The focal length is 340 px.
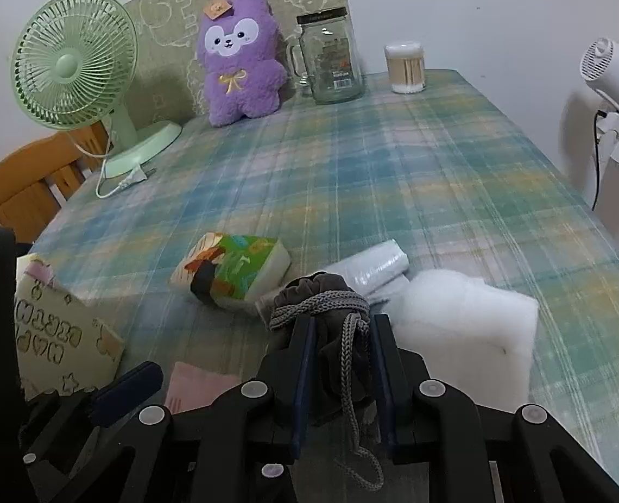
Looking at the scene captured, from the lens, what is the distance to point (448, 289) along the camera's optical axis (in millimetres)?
152

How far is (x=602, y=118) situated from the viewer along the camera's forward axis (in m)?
0.371

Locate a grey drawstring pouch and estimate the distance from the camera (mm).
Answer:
[333,334], 121 mm

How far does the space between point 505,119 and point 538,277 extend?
0.245 metres

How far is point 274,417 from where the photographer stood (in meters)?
0.074

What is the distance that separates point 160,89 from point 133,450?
67.1 cm

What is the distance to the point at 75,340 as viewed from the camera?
16.8 cm

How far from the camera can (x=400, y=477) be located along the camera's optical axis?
121mm

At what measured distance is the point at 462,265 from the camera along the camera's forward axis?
19.7 centimetres

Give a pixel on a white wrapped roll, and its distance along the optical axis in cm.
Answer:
[371, 266], 19.2 cm

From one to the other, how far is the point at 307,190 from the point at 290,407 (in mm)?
246

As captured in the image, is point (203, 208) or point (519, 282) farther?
point (203, 208)

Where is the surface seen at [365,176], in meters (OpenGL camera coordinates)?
(0.050, 0.067, -0.294)

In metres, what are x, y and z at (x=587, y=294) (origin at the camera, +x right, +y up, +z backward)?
(0.167, -0.028, -0.150)

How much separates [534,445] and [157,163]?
538 mm

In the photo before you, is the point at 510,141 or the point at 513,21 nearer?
the point at 510,141

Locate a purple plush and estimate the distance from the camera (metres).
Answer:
[238,57], 0.434 metres

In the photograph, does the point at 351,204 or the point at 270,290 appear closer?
the point at 270,290

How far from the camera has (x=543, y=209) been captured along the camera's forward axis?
209mm

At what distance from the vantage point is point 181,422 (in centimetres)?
7.3
